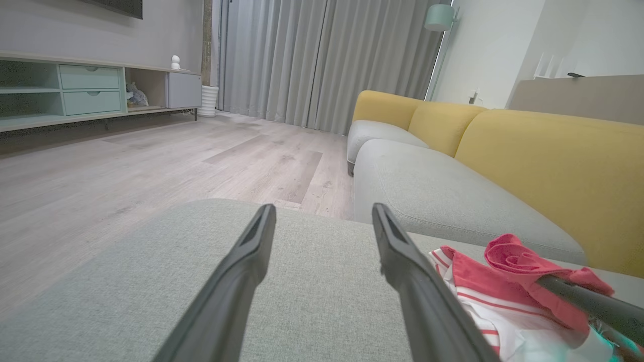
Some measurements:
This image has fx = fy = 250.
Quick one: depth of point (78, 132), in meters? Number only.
1.681
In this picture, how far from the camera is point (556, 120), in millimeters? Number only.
900
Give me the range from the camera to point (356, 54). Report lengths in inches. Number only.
129.0
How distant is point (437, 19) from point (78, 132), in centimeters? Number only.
345.7
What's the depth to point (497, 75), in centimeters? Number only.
178.7
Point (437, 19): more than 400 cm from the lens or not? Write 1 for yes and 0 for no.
0
